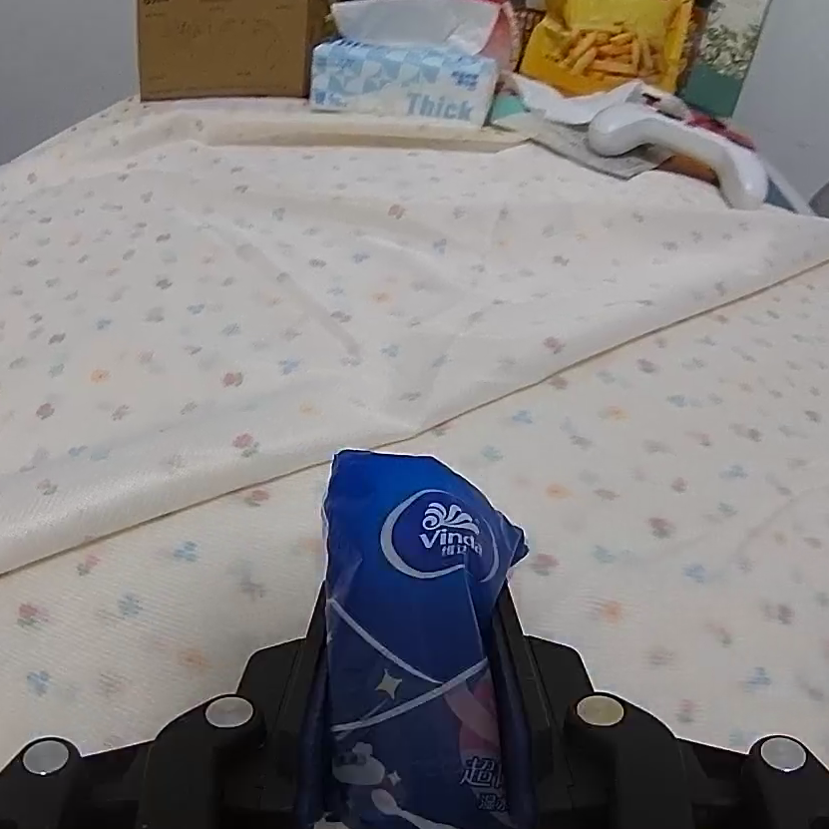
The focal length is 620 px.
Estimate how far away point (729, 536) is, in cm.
19.4
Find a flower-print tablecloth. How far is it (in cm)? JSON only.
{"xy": [172, 364], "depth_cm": 22.2}
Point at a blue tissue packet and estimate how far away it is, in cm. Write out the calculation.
Pixel: (416, 604)
Edges: (326, 648), (495, 648)
Apparent size = 495 − 326 = 169 px
Physical size ≈ 2.7 cm
Depth = focal length × physical size ÷ apparent size = 620 × 2.7 ÷ 169 = 9.9 cm
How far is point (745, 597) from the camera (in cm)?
17.7
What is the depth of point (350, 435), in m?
0.202
